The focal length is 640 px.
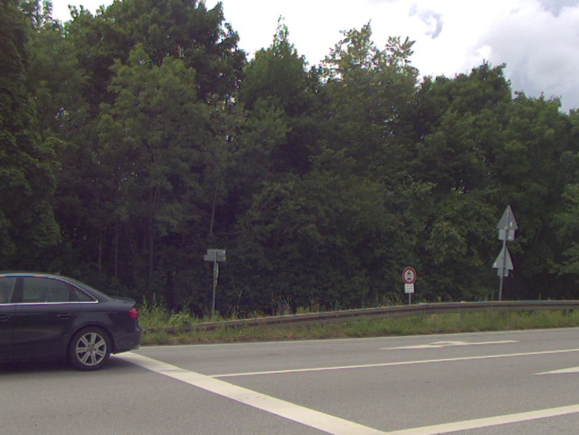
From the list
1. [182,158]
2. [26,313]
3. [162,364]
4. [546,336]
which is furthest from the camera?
[182,158]

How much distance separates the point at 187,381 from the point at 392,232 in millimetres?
25500

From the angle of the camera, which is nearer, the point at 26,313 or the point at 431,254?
the point at 26,313

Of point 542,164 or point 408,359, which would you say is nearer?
point 408,359

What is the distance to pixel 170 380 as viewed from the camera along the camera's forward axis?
796 centimetres

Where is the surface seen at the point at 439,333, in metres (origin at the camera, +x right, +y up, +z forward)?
(3.73, -2.81, 16.45)

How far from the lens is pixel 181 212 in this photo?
26.7 meters

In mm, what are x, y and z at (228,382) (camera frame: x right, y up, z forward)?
(-777, -2046, 8046)

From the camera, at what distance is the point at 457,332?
1701 centimetres

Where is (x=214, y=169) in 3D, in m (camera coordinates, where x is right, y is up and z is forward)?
(-3.38, 2.07, 28.42)

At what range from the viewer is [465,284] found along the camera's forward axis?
34136 mm

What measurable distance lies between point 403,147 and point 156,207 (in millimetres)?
15375

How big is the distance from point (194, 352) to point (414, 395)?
446 cm

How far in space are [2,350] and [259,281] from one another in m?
20.5

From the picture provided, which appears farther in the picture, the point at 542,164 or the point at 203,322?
the point at 542,164

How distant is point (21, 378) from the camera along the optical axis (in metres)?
7.61

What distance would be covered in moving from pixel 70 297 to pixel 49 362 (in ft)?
3.87

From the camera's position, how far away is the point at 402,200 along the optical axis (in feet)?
113

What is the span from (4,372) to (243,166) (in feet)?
73.3

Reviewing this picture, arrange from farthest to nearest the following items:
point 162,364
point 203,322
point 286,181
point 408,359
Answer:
point 286,181, point 203,322, point 408,359, point 162,364

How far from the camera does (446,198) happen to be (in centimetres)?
3485

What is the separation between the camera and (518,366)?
35.4 feet

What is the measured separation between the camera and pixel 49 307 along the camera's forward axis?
8.71m
